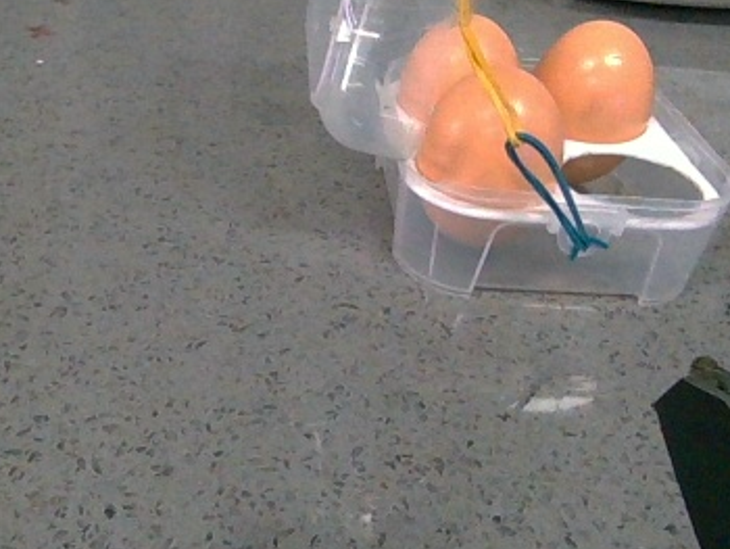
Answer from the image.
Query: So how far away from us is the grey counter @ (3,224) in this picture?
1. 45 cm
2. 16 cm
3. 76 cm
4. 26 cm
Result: 4
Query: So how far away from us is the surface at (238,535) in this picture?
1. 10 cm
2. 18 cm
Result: 2
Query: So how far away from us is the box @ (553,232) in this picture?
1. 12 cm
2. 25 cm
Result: 2
